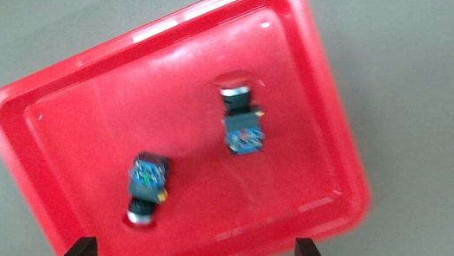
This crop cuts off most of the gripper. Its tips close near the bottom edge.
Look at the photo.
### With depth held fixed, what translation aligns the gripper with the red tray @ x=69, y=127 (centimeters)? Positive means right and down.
[-14.9, -3.6]

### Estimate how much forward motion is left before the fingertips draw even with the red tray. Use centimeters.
19.6

